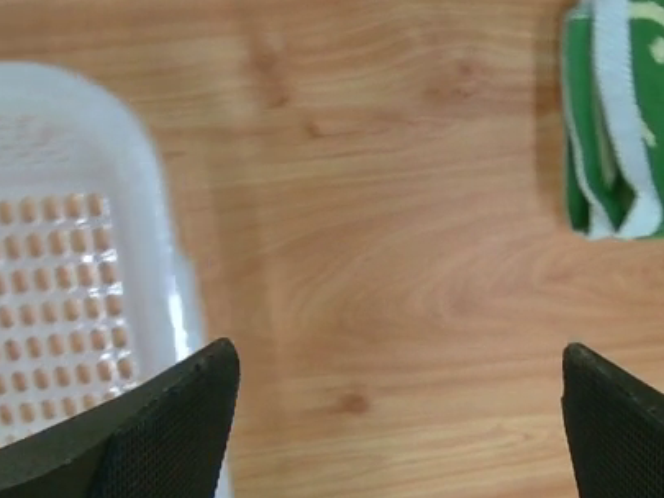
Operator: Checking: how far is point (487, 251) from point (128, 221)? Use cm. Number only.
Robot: 18.4
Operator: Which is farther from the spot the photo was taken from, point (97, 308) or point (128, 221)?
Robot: point (97, 308)
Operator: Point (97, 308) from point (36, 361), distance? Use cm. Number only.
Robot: 3.8
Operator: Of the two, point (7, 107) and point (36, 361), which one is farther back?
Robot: point (36, 361)
